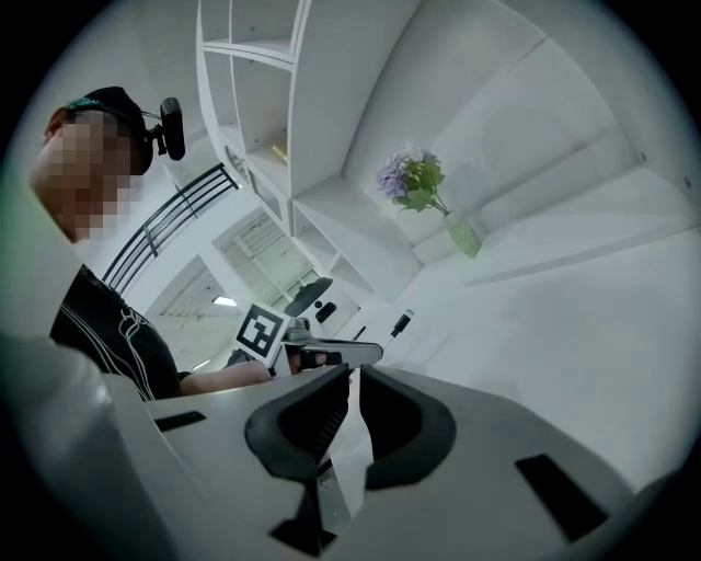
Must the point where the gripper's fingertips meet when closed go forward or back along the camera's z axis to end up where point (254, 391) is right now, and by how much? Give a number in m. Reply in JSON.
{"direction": "back", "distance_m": 0.043}

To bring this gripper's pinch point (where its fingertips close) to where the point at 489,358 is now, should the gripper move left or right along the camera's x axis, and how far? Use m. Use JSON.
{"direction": "right", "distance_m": 0.175}

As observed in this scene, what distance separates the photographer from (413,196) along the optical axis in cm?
31.8

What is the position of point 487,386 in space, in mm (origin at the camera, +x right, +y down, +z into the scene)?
(150, 117, 134)

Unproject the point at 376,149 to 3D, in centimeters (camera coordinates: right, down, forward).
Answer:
(7.6, -43.0, 45.3)

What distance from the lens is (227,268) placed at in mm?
1690

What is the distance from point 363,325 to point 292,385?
0.56 m

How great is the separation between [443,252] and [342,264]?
1.583 feet

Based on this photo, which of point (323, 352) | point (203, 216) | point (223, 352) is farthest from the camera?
point (223, 352)

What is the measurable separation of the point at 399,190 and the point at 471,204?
0.756ft

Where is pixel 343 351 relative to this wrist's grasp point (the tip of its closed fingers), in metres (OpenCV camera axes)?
(-0.005, 0.034, 0.090)

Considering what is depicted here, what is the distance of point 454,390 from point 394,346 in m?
0.30

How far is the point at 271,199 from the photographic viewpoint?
678 millimetres

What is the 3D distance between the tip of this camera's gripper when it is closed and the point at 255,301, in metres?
0.15

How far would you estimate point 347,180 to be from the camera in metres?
0.62

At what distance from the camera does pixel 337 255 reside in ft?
2.02

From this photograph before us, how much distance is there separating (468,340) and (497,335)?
0.149 ft

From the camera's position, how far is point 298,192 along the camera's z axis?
0.53 metres

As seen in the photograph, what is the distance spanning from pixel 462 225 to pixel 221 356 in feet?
19.14

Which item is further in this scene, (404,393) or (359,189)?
(359,189)

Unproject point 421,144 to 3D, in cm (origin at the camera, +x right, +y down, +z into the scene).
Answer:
(18.4, -37.0, 35.1)

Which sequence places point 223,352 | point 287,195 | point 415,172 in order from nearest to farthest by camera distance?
point 415,172
point 287,195
point 223,352

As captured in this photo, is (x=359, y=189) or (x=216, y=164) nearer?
(x=359, y=189)

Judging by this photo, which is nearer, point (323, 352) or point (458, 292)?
point (323, 352)

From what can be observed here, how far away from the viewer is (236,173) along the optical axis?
749 millimetres

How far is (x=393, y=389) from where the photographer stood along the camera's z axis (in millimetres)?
72

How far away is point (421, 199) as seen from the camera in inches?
12.67
